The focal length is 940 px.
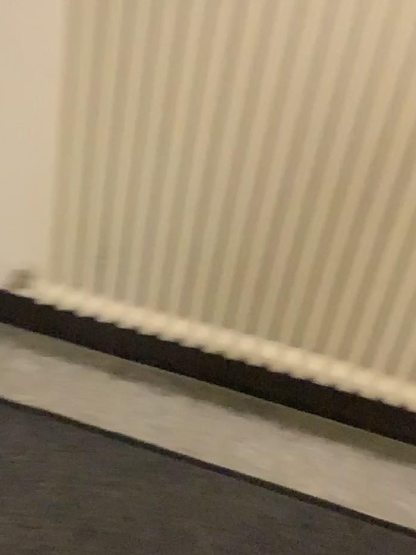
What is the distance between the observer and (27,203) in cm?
198

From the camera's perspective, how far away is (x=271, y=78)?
1.65 metres

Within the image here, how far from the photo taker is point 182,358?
2101 mm

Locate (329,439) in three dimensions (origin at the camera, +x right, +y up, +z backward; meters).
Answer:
(0.26, -0.34, -2.00)

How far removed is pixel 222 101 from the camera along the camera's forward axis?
1.68 m

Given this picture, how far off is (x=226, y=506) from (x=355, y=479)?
11.2 inches

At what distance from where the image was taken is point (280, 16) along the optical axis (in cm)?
157

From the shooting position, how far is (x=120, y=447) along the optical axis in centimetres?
188

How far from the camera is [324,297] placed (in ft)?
6.11

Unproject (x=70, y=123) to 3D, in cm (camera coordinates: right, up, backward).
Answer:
(-26, 30, -180)

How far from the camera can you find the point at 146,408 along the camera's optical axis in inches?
77.9

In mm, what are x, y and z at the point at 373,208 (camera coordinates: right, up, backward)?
(300, 126, -1738)

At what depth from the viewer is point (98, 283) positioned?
1971mm
